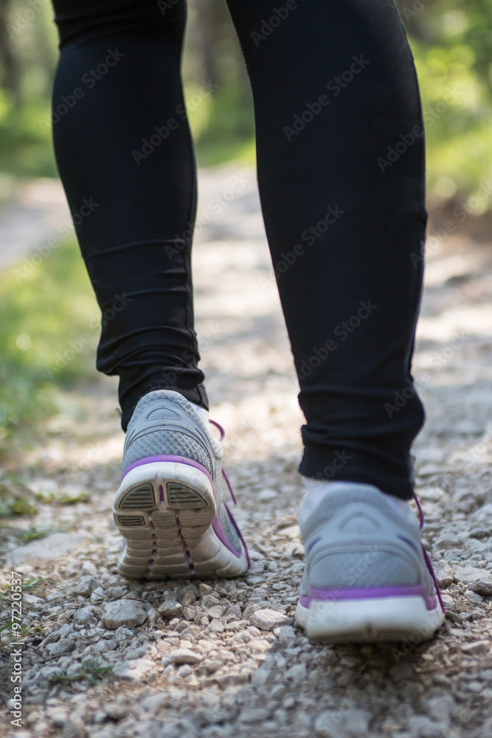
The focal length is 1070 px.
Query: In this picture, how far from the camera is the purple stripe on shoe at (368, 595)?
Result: 0.559 metres.
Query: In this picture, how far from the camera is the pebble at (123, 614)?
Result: 0.670 metres.
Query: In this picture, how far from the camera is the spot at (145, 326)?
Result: 0.689 metres.
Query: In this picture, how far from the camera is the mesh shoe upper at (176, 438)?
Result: 0.653 metres.
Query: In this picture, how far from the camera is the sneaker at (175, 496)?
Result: 0.640 metres.
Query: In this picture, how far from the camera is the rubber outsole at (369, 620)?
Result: 0.550 metres.
